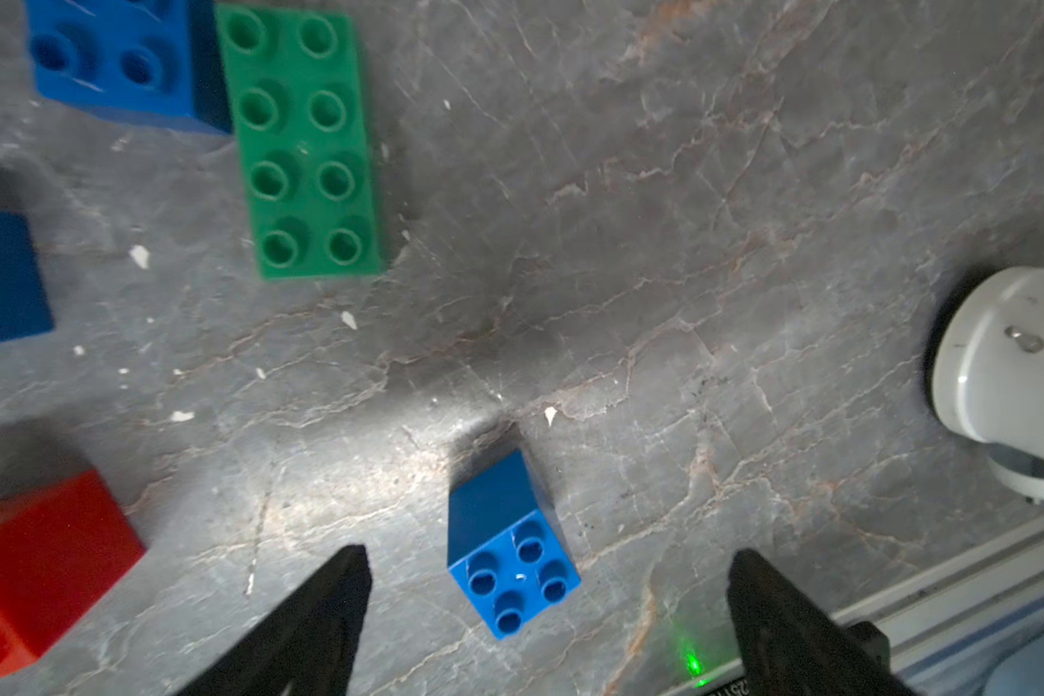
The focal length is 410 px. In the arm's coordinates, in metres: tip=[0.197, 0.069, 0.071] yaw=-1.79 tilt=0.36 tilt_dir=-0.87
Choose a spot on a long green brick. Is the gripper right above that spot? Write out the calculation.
Long green brick: at (306, 143)
Going straight down, the gripper lands at: (530, 474)
Gap right in the picture ≈ -0.060 m
Gap up in the picture ≈ 0.095 m
Picture right, in the arm's axes = (cos(yaw), sin(yaw)) = (cos(-1.79), sin(-1.79)) = (-0.217, -0.976)
Picture up, in the arm's axes = (-sin(yaw), cos(yaw)) = (0.976, -0.217)
Move = gap right × picture right + gap up × picture up = -0.060 × (-0.217, -0.976) + 0.095 × (0.976, -0.217) = (0.106, 0.038) m
New position = tip + move = (0.197, 0.069) + (0.106, 0.038) = (0.303, 0.107) m
Length of the move = √(0.106² + 0.038²) = 0.113 m
Lined up (within 0.02 m)? 0.113 ≥ 0.02, so no
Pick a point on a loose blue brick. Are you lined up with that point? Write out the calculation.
Loose blue brick: at (513, 550)
Going straight down, the gripper lands at: (530, 474)
Gap right in the picture ≈ -0.008 m
Gap up in the picture ≈ -0.016 m
Picture right, in the arm's axes = (cos(yaw), sin(yaw)) = (cos(-1.79), sin(-1.79)) = (-0.217, -0.976)
Picture up, in the arm's axes = (-sin(yaw), cos(yaw)) = (0.976, -0.217)
Move = gap right × picture right + gap up × picture up = -0.008 × (-0.217, -0.976) + (-0.016) × (0.976, -0.217) = (-0.014, 0.011) m
New position = tip + move = (0.197, 0.069) + (-0.014, 0.011) = (0.183, 0.080) m
Length of the move = √((-0.014)² + 0.011²) = 0.018 m
Lined up (within 0.02 m)? 0.018 < 0.02, so yes
